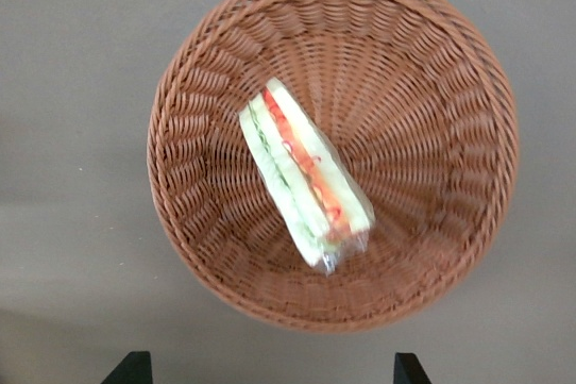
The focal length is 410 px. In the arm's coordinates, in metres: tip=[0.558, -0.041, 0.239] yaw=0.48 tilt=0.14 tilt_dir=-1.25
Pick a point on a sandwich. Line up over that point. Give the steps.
Sandwich: pixel (304, 173)
Where the gripper would land: (297, 206)
Offset right in the image ≈ 0.009 m
Offset up in the image ≈ 0.048 m
Image right, in the arm's axes = (cos(yaw), sin(yaw)) = (cos(0.48), sin(0.48)) = (0.887, 0.462)
Image up, in the arm's axes = (-sin(yaw), cos(yaw)) = (-0.462, 0.887)
Move = offset right × image right + offset up × image up = 0.009 × (0.887, 0.462) + 0.048 × (-0.462, 0.887) = (-0.014, 0.047) m
Target = tip + move = (0.558, -0.041) + (-0.014, 0.047) = (0.544, 0.006) m
Distance to move = √((-0.014)² + 0.047²) = 0.049 m
Lined up already (within 0.02 m)? 0.049 ≥ 0.02, so no
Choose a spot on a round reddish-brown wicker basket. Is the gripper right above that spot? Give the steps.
Round reddish-brown wicker basket: pixel (442, 94)
Where the gripper would land: (297, 206)
Offset right in the image ≈ 0.124 m
Offset up in the image ≈ 0.100 m
Image right, in the arm's axes = (cos(yaw), sin(yaw)) = (cos(0.48), sin(0.48)) = (0.887, 0.462)
Image up, in the arm's axes = (-sin(yaw), cos(yaw)) = (-0.462, 0.887)
Move = offset right × image right + offset up × image up = 0.124 × (0.887, 0.462) + 0.100 × (-0.462, 0.887) = (0.064, 0.146) m
Target = tip + move = (0.558, -0.041) + (0.064, 0.146) = (0.622, 0.105) m
Distance to move = √(0.064² + 0.146²) = 0.159 m
Lined up (within 0.02 m)? 0.159 ≥ 0.02, so no
